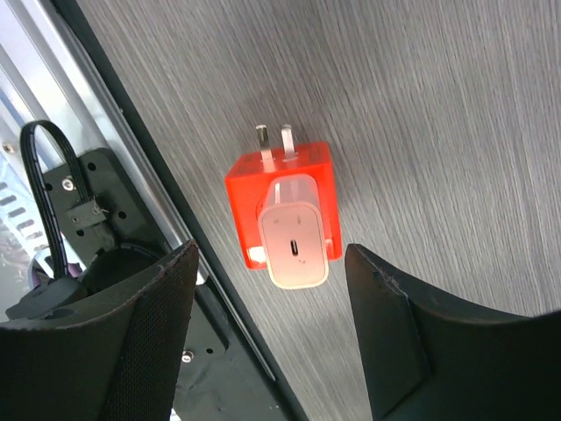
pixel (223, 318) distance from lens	29.6cm
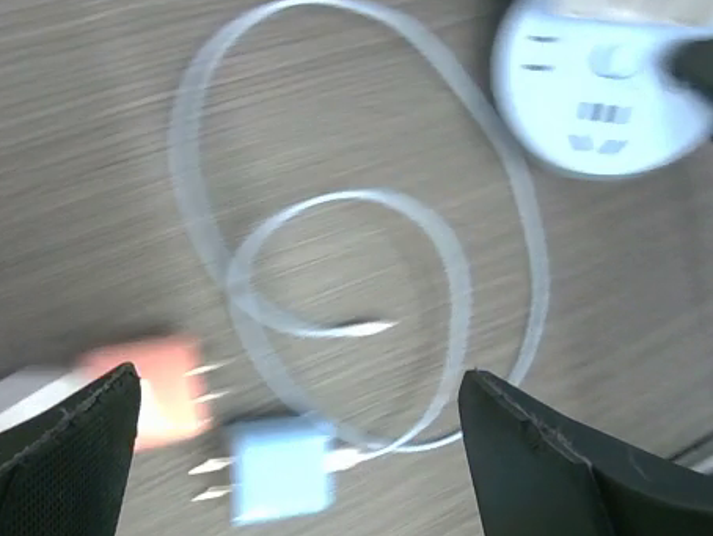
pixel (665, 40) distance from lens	27.8cm
